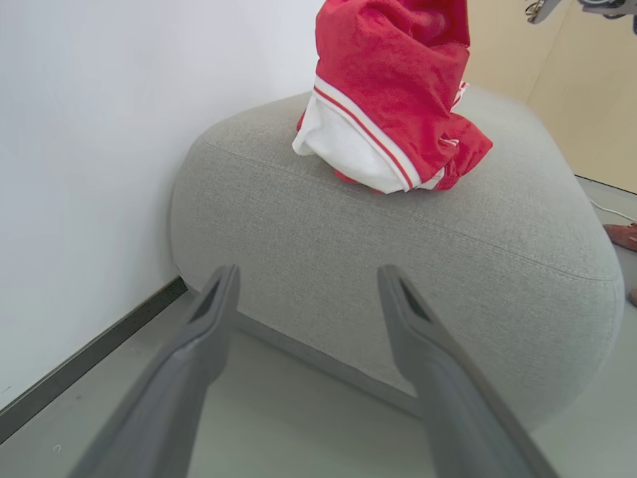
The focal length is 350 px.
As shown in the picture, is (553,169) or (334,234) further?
(553,169)

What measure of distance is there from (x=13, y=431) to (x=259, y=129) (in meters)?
0.478

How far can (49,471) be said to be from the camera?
38.4 cm

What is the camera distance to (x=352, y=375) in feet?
1.606

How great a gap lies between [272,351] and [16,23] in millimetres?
504

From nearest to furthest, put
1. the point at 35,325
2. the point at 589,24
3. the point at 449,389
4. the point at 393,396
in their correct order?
the point at 449,389, the point at 35,325, the point at 393,396, the point at 589,24

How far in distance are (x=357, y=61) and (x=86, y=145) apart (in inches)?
11.91

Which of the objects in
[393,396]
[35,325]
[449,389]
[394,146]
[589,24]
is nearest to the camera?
[449,389]

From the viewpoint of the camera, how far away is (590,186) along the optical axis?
1602 millimetres

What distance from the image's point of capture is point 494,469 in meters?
0.062

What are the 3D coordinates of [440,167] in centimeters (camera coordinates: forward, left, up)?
(32.4, -11.4, 6.6)

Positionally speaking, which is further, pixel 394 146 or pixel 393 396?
pixel 393 396

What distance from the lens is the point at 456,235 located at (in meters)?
0.351

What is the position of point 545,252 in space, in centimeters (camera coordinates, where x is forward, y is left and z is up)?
(33.9, -22.3, -1.4)

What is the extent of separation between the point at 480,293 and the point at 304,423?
1.001ft

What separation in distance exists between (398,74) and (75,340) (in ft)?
1.714

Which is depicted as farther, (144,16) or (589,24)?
(589,24)

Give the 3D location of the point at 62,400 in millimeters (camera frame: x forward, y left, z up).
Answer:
(451, 337, -213)

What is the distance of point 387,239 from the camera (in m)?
0.368

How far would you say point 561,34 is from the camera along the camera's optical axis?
150.2cm

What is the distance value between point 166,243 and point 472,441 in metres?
0.565

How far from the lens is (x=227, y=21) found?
485 millimetres

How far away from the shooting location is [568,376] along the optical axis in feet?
1.170
